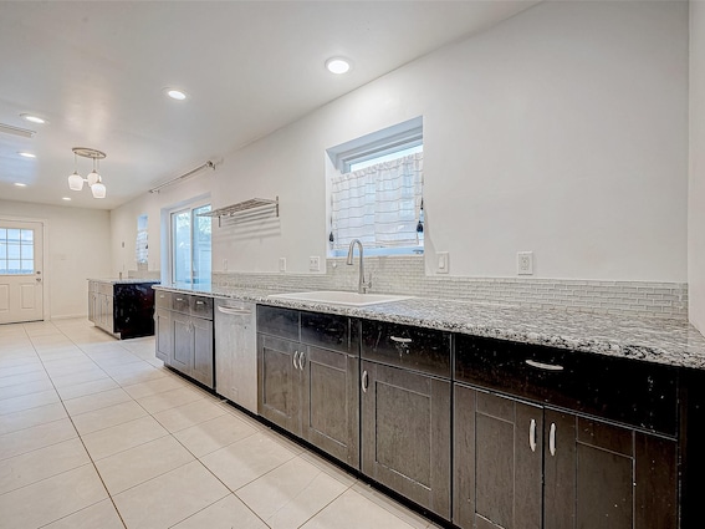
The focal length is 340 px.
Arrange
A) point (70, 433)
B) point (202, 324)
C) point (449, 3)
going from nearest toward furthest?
point (449, 3) → point (70, 433) → point (202, 324)

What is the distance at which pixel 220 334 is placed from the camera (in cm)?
257

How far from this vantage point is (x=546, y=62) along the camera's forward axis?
65.7 inches

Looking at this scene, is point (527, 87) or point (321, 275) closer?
point (527, 87)

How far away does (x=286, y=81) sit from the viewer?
2419 mm

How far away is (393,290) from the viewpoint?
2.31m

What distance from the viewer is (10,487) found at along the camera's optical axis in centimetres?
161

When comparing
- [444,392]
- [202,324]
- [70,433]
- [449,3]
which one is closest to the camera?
[444,392]

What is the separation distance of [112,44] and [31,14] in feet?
1.14

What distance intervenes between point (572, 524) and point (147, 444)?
215 cm

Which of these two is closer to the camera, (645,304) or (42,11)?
(645,304)

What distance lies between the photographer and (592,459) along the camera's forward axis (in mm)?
985

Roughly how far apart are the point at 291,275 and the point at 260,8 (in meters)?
1.93

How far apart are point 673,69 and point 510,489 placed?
1723 mm

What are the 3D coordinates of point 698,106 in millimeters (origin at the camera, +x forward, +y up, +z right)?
(1155, 537, 1175)

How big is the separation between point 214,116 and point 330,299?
1939 mm

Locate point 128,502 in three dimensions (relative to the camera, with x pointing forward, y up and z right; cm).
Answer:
(151, -108, -102)

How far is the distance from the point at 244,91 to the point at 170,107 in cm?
73

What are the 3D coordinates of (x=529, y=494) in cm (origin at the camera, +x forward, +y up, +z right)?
(110, -75, 57)

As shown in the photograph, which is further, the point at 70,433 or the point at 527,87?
the point at 70,433

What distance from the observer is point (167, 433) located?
7.01 ft

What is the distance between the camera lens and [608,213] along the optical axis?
1.49m

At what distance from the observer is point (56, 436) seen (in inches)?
83.0
